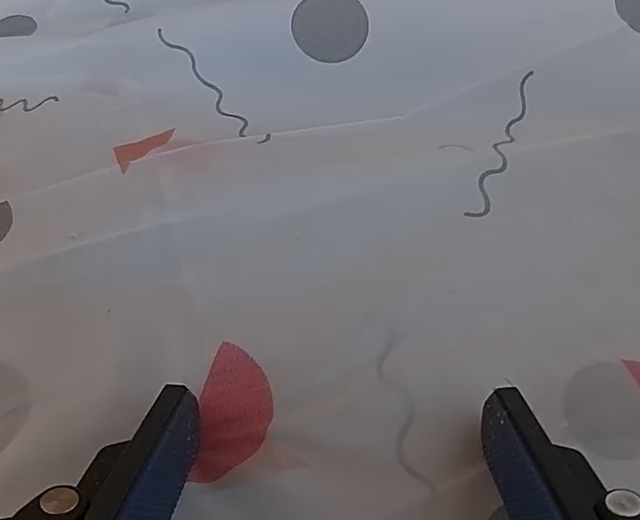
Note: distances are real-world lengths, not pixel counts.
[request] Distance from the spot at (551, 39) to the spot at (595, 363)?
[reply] Approximately 5.2 inches.
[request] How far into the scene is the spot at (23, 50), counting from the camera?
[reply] Approximately 9.5 inches.
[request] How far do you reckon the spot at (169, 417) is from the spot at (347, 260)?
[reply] Approximately 2.8 inches.
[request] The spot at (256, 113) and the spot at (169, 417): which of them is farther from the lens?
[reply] The spot at (256, 113).
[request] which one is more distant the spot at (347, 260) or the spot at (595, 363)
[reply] The spot at (347, 260).
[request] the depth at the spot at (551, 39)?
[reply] Approximately 7.4 inches.
